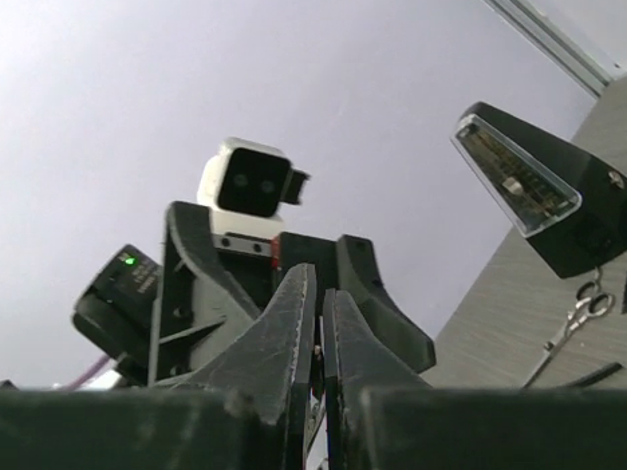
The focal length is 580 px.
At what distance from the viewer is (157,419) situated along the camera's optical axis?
0.111ft

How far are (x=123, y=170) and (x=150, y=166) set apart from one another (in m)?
0.04

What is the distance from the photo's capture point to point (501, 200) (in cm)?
60.9

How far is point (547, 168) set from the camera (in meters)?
0.56

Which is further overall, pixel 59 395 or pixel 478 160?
pixel 478 160

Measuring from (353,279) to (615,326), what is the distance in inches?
11.96

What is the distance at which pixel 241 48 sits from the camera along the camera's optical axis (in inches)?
32.70

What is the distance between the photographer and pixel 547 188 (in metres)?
0.57

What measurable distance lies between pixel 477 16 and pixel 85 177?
628mm

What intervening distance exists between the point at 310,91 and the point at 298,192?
503mm

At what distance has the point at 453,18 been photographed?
881mm

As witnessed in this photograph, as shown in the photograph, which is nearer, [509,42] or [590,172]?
[590,172]

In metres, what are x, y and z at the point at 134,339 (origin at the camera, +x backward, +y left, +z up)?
(-0.374, 0.114, -0.067)

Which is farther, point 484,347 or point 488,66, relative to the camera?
point 488,66

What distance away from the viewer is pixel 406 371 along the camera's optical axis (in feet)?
0.30

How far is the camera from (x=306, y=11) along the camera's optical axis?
0.84 meters

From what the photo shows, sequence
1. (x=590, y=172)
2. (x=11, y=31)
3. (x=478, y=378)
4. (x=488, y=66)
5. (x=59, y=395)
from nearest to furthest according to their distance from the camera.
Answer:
1. (x=59, y=395)
2. (x=590, y=172)
3. (x=478, y=378)
4. (x=11, y=31)
5. (x=488, y=66)

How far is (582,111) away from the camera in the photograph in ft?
3.01

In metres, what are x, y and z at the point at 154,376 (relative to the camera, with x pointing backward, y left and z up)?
(-0.278, 0.075, -0.068)

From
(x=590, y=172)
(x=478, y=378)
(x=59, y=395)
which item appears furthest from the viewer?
(x=478, y=378)

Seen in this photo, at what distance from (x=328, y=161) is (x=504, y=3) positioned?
366 millimetres

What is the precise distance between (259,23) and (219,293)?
2.160 ft

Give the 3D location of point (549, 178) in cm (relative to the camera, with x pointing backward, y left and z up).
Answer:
(-56.2, -23.3, 5.6)
